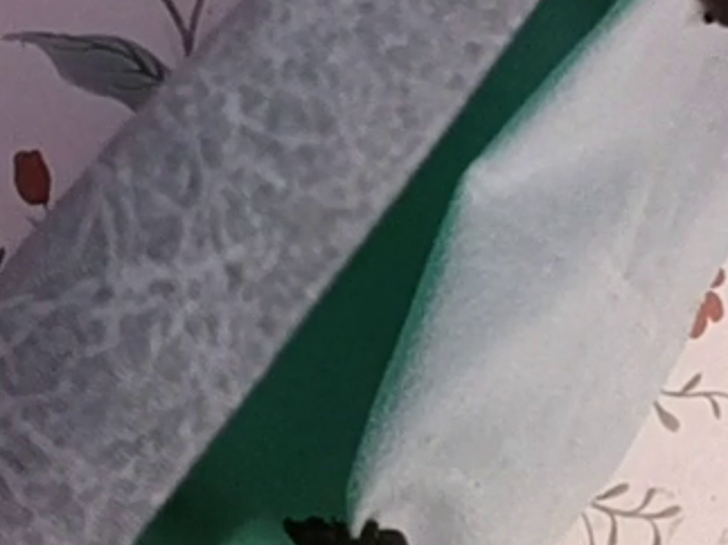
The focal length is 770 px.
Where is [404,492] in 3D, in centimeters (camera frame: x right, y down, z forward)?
(0.6, 3.3, 11.1)

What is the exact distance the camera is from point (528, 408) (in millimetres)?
124

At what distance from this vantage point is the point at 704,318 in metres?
0.16

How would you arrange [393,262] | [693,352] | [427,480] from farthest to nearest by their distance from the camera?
[693,352] → [393,262] → [427,480]

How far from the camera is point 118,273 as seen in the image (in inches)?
1.75

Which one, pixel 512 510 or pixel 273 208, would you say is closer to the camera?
pixel 273 208

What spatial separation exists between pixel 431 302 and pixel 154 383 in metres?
0.07

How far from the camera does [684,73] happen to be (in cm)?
13.5

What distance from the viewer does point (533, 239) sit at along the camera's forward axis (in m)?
0.12

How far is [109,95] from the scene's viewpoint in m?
0.13

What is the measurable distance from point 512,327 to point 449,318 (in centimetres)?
1.3

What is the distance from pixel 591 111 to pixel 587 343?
4.0 cm

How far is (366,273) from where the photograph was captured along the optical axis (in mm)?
136

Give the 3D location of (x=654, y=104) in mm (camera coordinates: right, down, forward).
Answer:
(53, -30, 131)

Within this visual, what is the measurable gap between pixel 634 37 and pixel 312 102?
97mm

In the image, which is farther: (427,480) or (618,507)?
(618,507)

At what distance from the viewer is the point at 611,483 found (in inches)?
6.02

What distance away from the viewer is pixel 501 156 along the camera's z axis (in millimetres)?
116

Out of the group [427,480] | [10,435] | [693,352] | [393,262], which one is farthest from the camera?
[693,352]

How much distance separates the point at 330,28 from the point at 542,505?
0.357 feet

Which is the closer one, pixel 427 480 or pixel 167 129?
pixel 167 129

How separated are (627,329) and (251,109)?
0.353ft

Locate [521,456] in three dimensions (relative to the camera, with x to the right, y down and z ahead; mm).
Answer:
(26, 31, 126)
